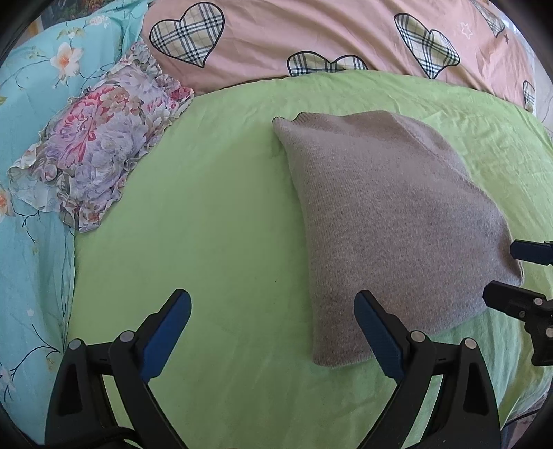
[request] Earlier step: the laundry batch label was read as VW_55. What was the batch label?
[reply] The batch label was VW_55.
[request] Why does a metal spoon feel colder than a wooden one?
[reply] Metal conducts heat away from your hand faster than wood does.
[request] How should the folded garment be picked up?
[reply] Pinch it gently, keeping the folds together.
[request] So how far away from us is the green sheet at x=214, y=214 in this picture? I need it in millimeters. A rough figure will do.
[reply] 254
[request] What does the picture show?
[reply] A folded greyish garment lies on a light green sheet, with patterned fabrics around it and black gripper jaws in front.
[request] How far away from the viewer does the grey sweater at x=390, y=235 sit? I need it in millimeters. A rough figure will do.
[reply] 145
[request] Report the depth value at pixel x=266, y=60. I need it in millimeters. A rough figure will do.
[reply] 385
